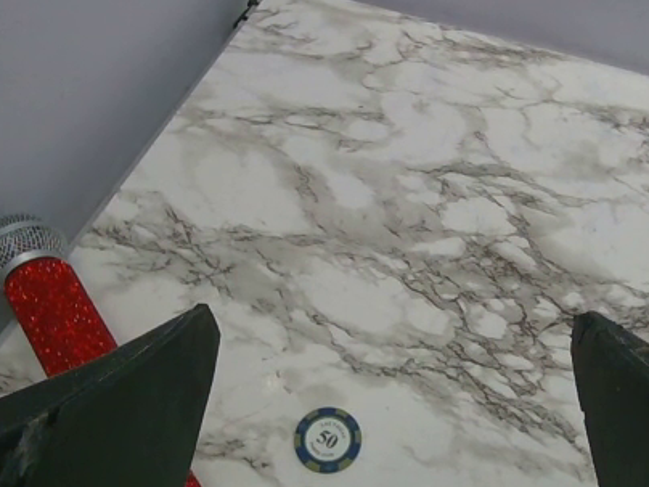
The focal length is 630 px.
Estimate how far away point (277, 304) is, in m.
0.427
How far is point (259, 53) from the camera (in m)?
0.588
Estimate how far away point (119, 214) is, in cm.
45.5
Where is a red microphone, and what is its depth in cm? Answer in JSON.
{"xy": [20, 253], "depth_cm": 37.8}
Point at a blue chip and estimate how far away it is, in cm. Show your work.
Position in the image: (326, 441)
Opposite edges: (294, 440), (360, 440)
Size in the image = 360 - 294 = 66 px
Physical size: about 3.9 cm
Distance = focal length * physical size / size in the image = 630 * 3.9 / 66 = 37.2 cm
